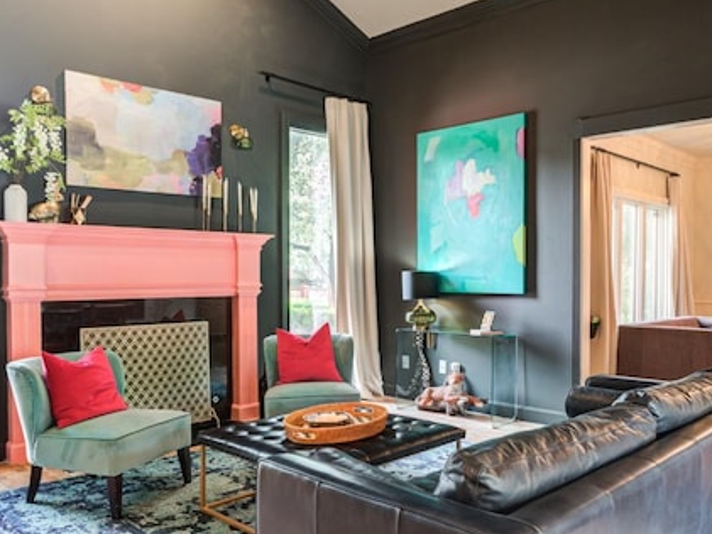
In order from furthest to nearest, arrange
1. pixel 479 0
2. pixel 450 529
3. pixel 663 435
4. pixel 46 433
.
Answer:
pixel 479 0 → pixel 46 433 → pixel 663 435 → pixel 450 529

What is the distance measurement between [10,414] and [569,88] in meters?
4.69

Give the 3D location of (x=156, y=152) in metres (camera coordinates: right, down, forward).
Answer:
(-1.54, -0.90, 5.11)

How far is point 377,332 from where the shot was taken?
21.1 ft

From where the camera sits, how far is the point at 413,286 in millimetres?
5576

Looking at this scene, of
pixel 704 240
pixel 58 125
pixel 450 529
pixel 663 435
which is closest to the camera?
pixel 450 529

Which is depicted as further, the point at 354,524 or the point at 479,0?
the point at 479,0

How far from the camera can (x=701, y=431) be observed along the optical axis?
2194 millimetres

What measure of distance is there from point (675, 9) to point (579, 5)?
2.60 ft

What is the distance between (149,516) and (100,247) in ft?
6.87

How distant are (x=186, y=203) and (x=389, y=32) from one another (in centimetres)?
266

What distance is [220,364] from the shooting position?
5.34 metres

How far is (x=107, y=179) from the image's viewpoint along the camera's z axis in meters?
4.89

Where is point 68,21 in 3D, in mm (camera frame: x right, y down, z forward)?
(-2052, -1777, 4766)

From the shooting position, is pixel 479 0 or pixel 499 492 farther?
pixel 479 0

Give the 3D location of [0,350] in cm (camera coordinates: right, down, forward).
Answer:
(-238, 56, 454)

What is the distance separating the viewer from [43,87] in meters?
4.63

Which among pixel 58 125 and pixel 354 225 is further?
pixel 354 225

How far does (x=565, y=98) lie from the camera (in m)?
4.89

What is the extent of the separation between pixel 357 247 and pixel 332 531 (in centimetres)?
456

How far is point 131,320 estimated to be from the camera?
4875 millimetres

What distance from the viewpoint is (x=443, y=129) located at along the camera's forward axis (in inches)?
228

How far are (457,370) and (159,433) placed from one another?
2815mm
